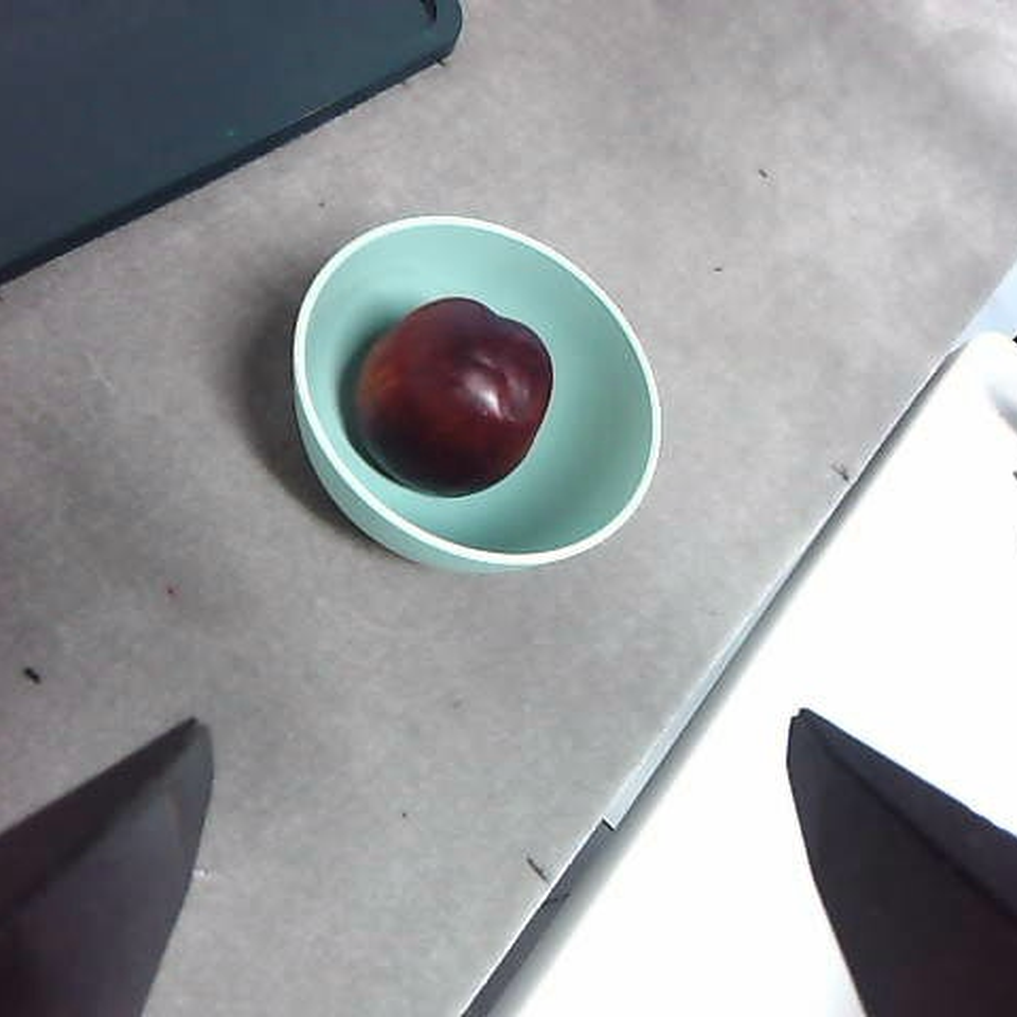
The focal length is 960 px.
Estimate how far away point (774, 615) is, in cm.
37.8
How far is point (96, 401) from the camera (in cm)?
30.3
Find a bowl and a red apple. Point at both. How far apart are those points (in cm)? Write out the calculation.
Bowl: pixel (579, 486), depth ≈ 32.5 cm
Red apple: pixel (456, 380), depth ≈ 28.7 cm
Offset across the image ≈ 5.0 cm
Depth offset = 32.5 - 28.7 = 3.8 cm
Total distance = √(offset across the image² + depth offset²) = √(5.0² + 3.8²) = 6.3 cm
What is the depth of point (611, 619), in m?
0.347
